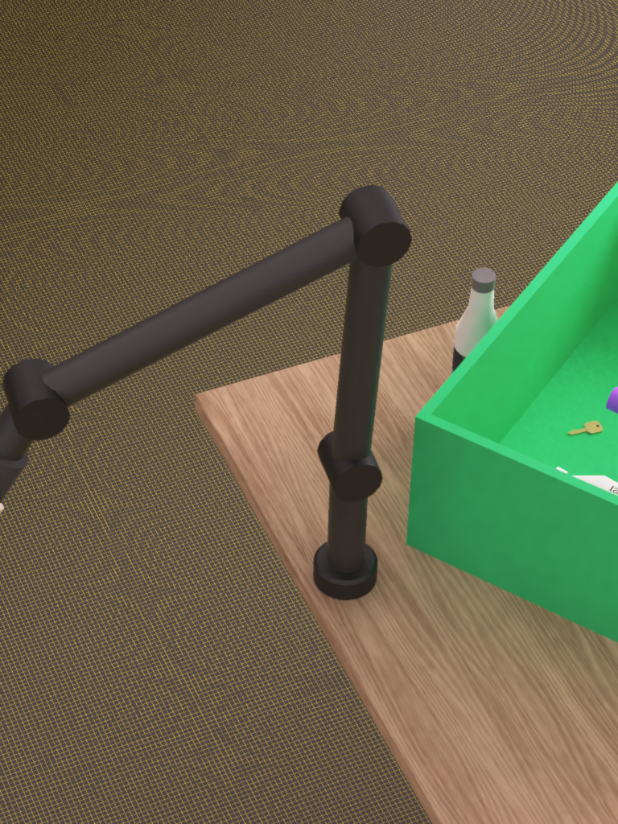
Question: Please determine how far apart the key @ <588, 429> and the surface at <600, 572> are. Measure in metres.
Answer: 0.35 m.

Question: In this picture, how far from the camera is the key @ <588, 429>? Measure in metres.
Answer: 2.76 m.

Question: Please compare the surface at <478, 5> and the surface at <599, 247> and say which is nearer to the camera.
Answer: The surface at <599, 247>.

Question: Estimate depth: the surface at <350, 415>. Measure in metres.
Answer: 2.36 m.

